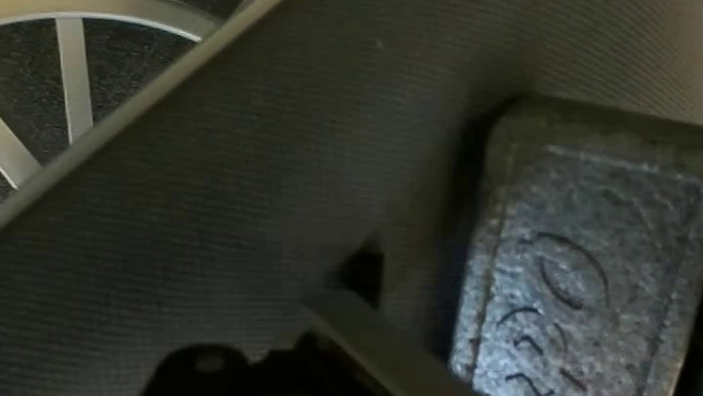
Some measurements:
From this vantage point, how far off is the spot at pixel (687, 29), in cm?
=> 20.3 cm
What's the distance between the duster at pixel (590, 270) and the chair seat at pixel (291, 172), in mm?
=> 66 mm
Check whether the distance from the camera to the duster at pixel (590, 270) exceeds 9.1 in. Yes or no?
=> no
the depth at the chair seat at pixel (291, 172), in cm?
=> 14.5 cm
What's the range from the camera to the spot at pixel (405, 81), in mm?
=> 152 mm
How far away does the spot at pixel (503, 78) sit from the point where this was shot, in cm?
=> 16.5 cm
